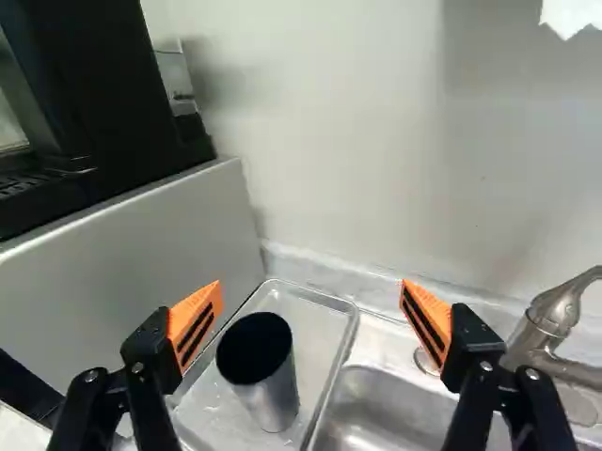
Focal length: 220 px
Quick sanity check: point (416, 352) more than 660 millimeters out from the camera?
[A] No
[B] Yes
A

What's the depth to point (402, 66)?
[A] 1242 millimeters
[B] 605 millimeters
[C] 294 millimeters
C

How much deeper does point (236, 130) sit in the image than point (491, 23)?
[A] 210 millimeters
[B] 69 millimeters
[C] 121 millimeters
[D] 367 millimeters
A

